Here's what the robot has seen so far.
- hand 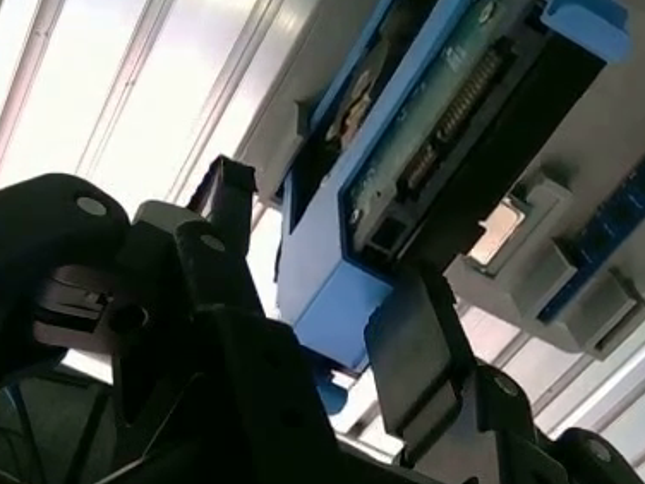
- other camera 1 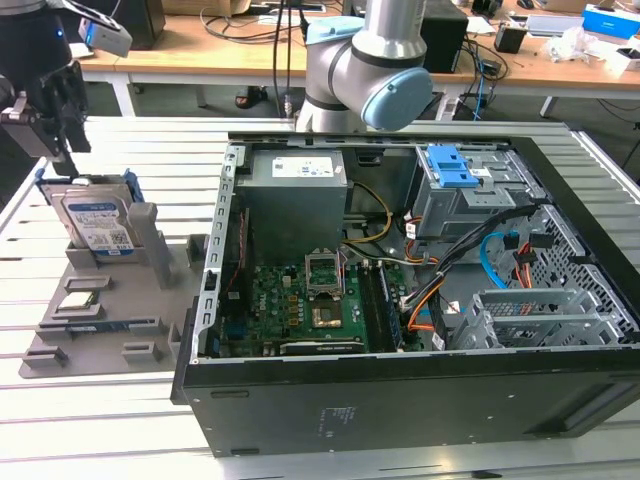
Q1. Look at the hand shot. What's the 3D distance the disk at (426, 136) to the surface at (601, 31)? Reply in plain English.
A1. They're about 0.040 m apart.

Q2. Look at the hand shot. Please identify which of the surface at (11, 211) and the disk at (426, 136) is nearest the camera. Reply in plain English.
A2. The nearer one is the surface at (11, 211).

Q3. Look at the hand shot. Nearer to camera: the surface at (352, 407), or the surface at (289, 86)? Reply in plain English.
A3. The surface at (289, 86) is closest.

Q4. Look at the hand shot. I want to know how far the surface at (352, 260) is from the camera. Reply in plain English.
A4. 0.163 m from the camera.

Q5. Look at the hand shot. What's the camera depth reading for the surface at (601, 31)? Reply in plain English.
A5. Somewhere near 0.133 m.

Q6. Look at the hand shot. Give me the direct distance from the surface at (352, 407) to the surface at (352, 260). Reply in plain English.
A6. The distance is about 0.249 m.

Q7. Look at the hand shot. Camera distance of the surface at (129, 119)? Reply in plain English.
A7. Around 0.309 m.

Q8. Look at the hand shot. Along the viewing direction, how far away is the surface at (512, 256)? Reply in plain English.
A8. That's 0.329 m.

